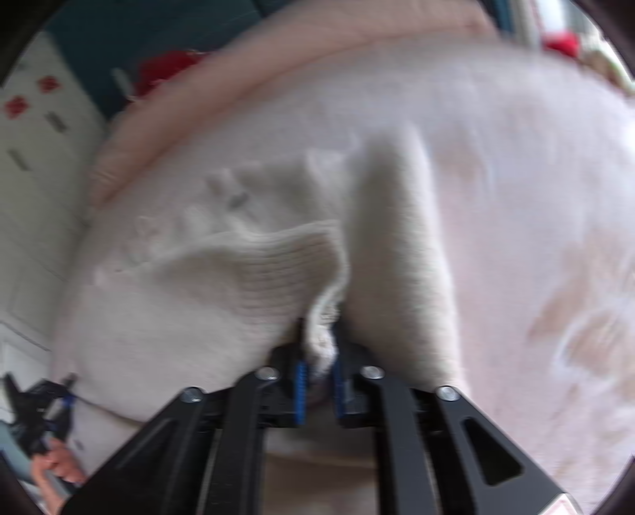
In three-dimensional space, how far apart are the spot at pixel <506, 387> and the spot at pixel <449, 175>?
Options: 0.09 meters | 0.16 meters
0.16 meters
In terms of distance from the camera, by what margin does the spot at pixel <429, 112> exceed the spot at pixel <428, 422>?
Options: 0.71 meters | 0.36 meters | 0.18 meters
0.18 meters
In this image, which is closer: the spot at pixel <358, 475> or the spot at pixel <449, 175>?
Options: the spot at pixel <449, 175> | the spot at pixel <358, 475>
the spot at pixel <358, 475>
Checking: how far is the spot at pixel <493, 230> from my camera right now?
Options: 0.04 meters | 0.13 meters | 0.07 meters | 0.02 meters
0.13 meters
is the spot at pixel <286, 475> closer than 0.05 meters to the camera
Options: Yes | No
No
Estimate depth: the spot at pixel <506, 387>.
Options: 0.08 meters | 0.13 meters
0.08 meters
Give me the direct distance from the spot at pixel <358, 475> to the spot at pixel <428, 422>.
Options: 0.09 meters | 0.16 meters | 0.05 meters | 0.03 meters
0.05 meters
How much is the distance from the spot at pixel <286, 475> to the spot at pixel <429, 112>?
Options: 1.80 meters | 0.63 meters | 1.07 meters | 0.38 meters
0.38 meters
